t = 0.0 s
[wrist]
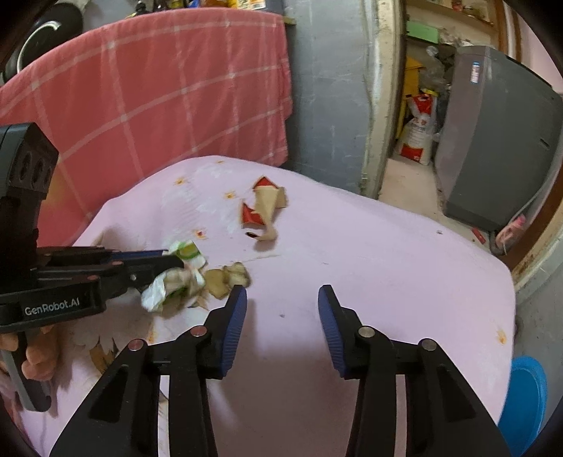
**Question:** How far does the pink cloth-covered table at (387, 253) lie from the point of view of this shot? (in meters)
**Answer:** 0.146

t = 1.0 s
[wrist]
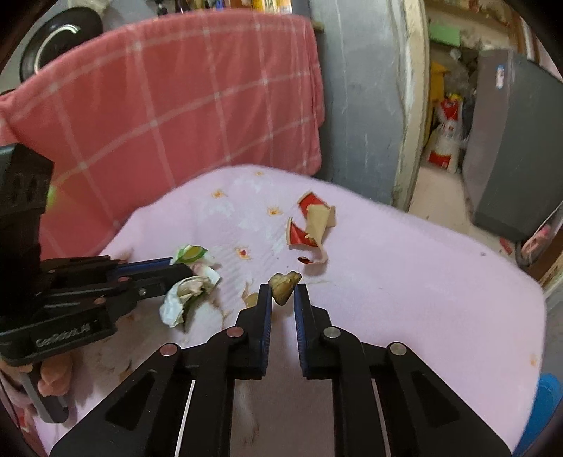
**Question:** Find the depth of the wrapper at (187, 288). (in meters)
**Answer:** 0.123

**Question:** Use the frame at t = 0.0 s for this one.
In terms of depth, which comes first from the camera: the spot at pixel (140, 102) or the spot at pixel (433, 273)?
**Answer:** spot at pixel (433, 273)

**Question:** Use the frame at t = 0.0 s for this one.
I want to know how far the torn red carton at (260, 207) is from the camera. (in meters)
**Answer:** 0.167

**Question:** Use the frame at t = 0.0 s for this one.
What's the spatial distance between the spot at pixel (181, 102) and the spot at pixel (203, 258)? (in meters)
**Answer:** 0.251

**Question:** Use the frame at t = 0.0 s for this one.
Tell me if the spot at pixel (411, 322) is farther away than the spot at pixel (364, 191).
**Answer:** No

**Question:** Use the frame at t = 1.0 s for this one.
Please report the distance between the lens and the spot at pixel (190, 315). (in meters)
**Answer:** 0.129

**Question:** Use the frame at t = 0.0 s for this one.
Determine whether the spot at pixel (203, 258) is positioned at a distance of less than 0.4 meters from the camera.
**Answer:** Yes

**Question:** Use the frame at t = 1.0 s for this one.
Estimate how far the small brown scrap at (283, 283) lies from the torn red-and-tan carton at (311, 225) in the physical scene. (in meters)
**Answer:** 0.056

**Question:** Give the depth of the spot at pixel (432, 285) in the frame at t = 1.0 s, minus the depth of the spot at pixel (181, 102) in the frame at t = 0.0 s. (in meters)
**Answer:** -0.132

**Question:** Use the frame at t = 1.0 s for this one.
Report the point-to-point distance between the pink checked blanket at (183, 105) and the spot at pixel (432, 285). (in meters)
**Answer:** 0.324

